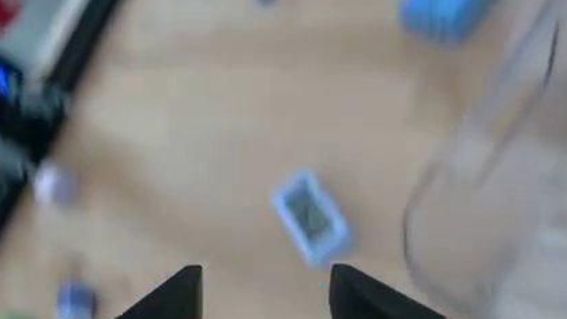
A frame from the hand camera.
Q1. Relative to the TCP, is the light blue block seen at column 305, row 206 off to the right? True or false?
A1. True

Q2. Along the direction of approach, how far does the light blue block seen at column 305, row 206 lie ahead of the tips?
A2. That'd be 8.0 inches.

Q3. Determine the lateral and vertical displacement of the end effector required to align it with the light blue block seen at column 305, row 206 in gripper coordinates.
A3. You'd move 1.7 inches to the right and 2.1 inches down.

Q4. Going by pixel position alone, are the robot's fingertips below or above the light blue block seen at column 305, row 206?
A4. In the picture, the robot's fingertips are below the light blue block seen at column 305, row 206.

